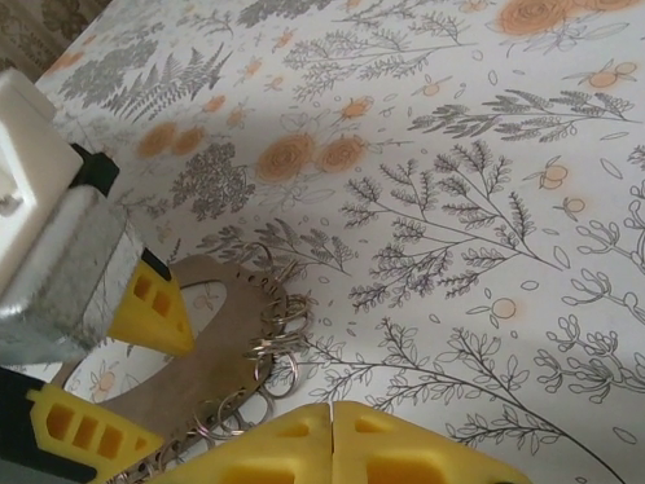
What's the length of the vector from pixel (x=632, y=123) to pixel (x=122, y=387)?
(a) 52.5cm (b) 184.3cm (c) 28.0cm (d) 98.4cm
c
Can you estimate how far pixel (x=390, y=273) is from pixel (x=448, y=38)?
(a) 56.4cm (b) 31.1cm (c) 102.2cm (d) 17.1cm
d
How far off is pixel (x=95, y=124) from pixel (x=558, y=419)?
(a) 47.0cm (b) 132.2cm (c) 78.8cm
a
how far away is pixel (x=352, y=267) from the camera in this shot
(a) 127.7cm (b) 73.7cm (c) 42.5cm (d) 24.5cm
d
